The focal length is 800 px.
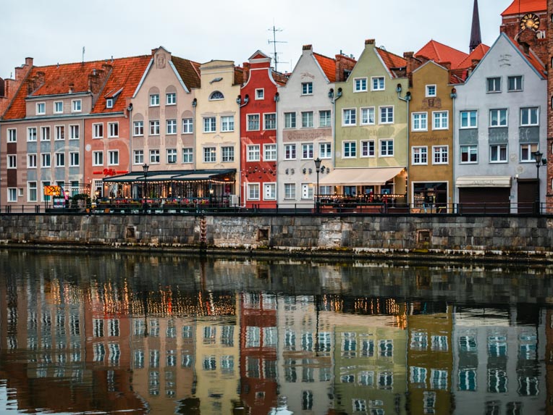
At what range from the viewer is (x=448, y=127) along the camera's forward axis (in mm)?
58321

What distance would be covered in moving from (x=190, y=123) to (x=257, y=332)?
46087 millimetres

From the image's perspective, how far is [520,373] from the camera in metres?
18.9

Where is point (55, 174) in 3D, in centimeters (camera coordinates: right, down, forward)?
(-2053, -303, 7424)

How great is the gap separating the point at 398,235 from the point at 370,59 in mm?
17963

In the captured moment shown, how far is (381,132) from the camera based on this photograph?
6053cm

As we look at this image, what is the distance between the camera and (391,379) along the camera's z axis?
722 inches

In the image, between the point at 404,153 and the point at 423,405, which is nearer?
the point at 423,405

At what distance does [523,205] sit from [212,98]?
1077 inches

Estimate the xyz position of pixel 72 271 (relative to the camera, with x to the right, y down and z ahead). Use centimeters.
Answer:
(-1123, 351, 4404)

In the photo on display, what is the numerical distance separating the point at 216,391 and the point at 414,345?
6.95 meters

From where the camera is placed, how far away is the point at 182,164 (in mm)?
68587

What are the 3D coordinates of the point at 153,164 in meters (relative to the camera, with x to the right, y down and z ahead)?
(-10.81, -3.80, 69.89)

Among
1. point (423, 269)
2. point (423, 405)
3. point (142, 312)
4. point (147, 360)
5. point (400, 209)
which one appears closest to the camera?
point (423, 405)

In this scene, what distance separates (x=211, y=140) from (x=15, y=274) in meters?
28.0

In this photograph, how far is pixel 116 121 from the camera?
71697 millimetres

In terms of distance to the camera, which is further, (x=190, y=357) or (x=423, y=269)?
(x=423, y=269)

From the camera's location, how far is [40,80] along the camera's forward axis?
77.6 m

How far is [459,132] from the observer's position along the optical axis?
57839mm

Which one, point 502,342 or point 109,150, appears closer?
point 502,342

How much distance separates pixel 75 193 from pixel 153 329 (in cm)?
5023

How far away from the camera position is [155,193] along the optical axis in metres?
65.7

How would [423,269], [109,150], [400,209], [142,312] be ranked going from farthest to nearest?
[109,150] → [400,209] → [423,269] → [142,312]
